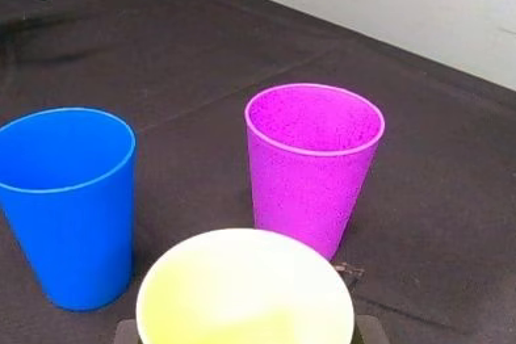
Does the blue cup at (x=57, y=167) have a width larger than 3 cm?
Yes
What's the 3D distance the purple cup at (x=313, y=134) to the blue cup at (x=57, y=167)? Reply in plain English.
Taking depth into account, the purple cup at (x=313, y=134) and the blue cup at (x=57, y=167) are 13.4 cm apart.
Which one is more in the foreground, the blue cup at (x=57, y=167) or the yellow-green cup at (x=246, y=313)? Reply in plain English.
In the depth comparison of the blue cup at (x=57, y=167) and the yellow-green cup at (x=246, y=313), the closer one is the yellow-green cup.
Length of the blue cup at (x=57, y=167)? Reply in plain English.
The actual length of the blue cup at (x=57, y=167) is close to 9.2 cm.
